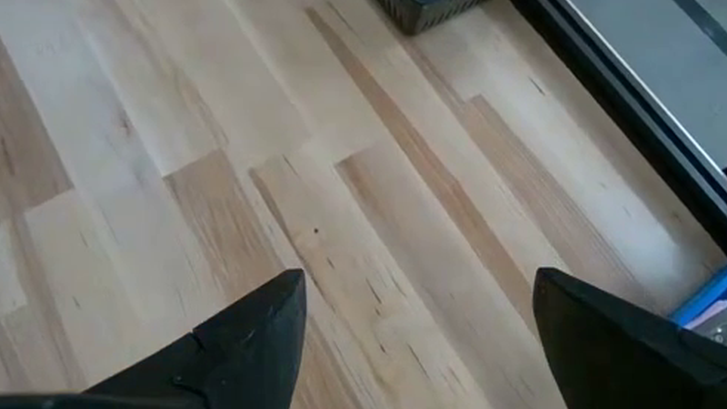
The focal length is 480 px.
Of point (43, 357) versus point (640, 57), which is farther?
point (640, 57)

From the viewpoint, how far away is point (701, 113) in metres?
1.39

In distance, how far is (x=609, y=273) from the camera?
0.29 meters

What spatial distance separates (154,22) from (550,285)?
319 mm

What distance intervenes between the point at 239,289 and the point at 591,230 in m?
0.22

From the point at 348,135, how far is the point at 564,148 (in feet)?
0.47

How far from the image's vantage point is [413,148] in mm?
306

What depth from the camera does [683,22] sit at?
1.50m

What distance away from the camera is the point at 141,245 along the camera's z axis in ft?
0.89

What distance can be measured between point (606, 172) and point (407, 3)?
170mm

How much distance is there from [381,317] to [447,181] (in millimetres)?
94

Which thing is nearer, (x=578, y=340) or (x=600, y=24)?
(x=578, y=340)

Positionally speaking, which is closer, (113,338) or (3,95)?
(113,338)

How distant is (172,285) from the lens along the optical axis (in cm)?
26.6

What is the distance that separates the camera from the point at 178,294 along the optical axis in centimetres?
26.5

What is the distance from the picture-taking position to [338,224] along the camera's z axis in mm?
285

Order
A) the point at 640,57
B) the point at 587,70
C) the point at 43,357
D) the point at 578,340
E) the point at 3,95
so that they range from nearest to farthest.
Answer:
the point at 578,340, the point at 43,357, the point at 3,95, the point at 587,70, the point at 640,57

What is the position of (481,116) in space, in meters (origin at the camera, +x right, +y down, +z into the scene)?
(0.080, -0.059, 0.318)

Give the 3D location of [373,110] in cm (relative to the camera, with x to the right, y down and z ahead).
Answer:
(0.7, -6.1, 31.3)

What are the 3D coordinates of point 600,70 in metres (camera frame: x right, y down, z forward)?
(0.161, -0.091, 0.317)

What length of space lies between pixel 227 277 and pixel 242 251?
17 mm

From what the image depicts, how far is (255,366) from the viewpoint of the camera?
0.242ft

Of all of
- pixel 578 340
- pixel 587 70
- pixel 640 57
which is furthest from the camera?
pixel 640 57
